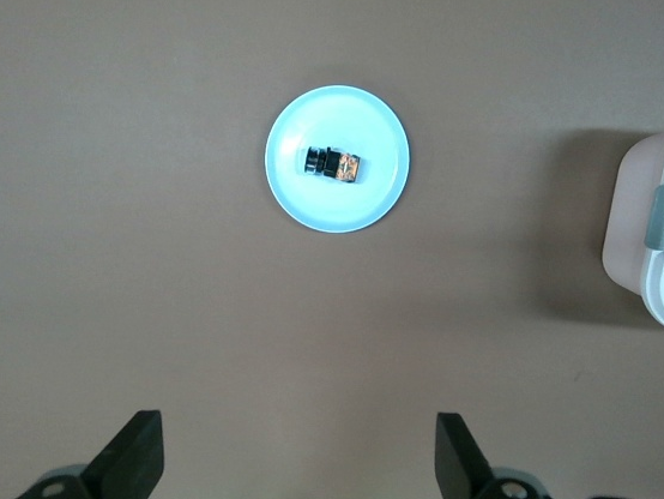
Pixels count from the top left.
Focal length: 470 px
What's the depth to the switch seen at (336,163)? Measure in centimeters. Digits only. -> 59.1
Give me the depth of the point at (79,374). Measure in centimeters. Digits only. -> 68.0
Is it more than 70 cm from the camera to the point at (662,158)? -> No
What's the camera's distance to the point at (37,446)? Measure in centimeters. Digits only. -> 70.1
